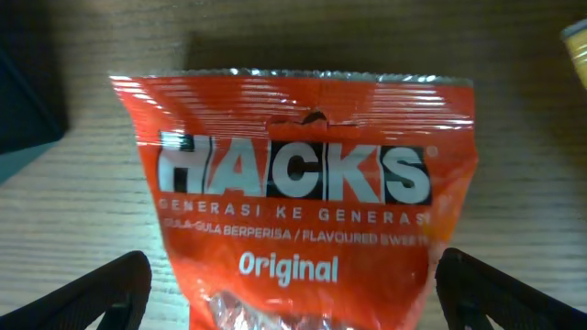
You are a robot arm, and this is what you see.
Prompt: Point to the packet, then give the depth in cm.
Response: <303, 174>, 8.8 centimeters

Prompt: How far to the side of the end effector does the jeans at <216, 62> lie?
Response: I'd need a view that shows the jeans, and this one doesn't.

